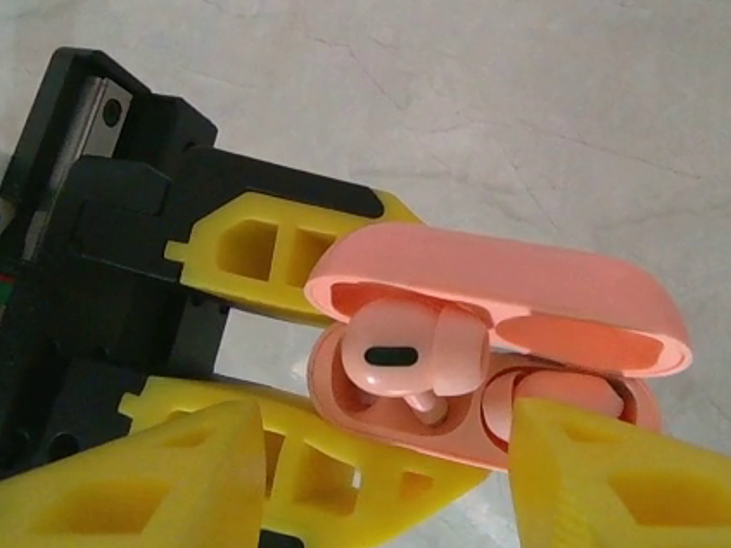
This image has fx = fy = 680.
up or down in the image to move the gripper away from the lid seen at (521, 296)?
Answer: Down.
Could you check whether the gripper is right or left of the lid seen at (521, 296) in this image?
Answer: Left.
